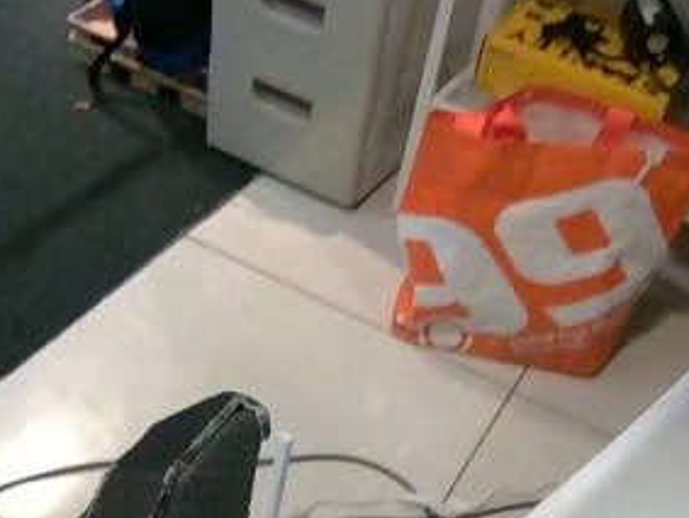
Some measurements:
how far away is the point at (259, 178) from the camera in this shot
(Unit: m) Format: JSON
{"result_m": 1.36}
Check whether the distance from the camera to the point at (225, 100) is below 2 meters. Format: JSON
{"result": true}
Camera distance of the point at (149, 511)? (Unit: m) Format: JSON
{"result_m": 0.08}
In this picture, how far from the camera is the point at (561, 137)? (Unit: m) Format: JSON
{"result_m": 1.07}
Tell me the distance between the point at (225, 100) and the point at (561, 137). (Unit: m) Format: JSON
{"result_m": 0.47}
